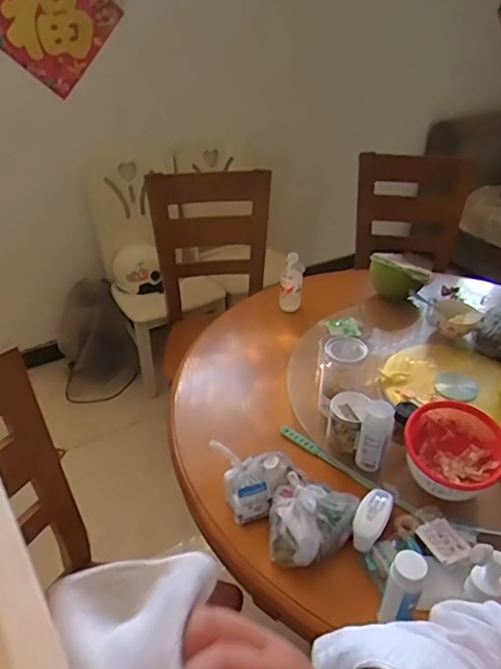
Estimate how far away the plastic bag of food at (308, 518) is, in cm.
86.8
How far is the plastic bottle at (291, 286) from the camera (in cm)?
146.5
